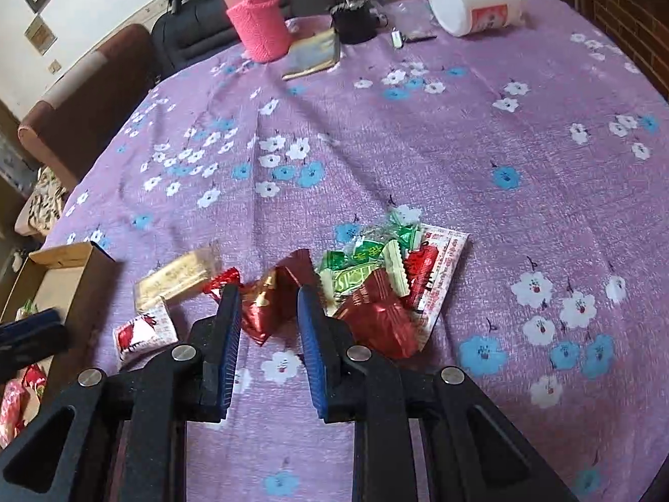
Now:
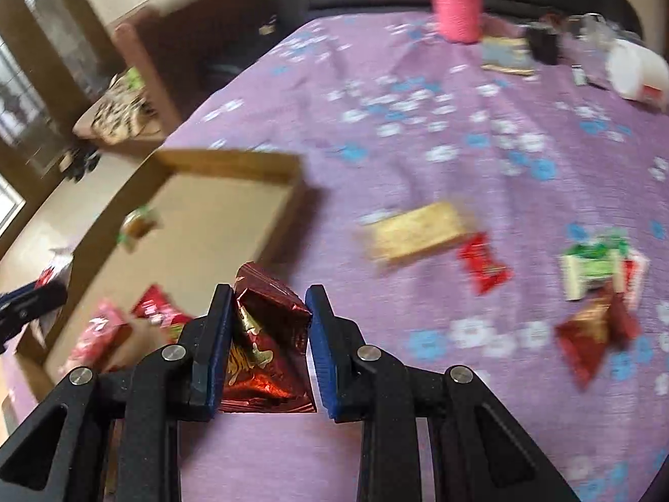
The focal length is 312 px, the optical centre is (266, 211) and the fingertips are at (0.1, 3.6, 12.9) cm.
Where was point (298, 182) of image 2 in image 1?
[90, 264]
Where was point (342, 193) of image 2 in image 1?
[132, 262]
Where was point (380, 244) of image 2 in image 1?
[142, 302]
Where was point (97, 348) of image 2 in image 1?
[11, 413]
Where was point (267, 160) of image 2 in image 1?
[77, 249]
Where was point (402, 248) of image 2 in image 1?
[154, 304]
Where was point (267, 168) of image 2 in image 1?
[81, 255]
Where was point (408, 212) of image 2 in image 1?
[162, 268]
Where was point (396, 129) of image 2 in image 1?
[180, 185]
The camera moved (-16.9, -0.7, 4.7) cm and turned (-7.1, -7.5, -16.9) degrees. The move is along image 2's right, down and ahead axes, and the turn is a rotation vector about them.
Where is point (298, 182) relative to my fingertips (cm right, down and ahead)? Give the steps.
Same point in image 1: (90, 264)
Lens distortion: too large to triangulate
Estimated depth: about 25.4 cm
Right of the camera = (x - centre x) * depth / focal length = (298 - 266) * 25.4 / 312 = 2.6 cm
Down from the camera = (y - centre y) * depth / focal length = (182 - 211) * 25.4 / 312 = -2.4 cm
Offset = (right, down, depth) - fingertips = (2.6, -2.4, 25.4) - (0.1, 3.6, 12.9) = (2.5, -6.0, 12.5) cm
Would the fingertips close on that exact spot? no
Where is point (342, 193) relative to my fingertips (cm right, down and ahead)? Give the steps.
Same point in image 1: (132, 262)
Lens distortion: too large to triangulate
Estimated depth: about 26.8 cm
Right of the camera: about 6.7 cm
Down from the camera: about -1.5 cm
Offset = (right, down, depth) - fingertips = (6.7, -1.5, 26.8) - (0.1, 3.6, 12.9) = (6.6, -5.1, 13.9) cm
Would the fingertips close on that exact spot? no
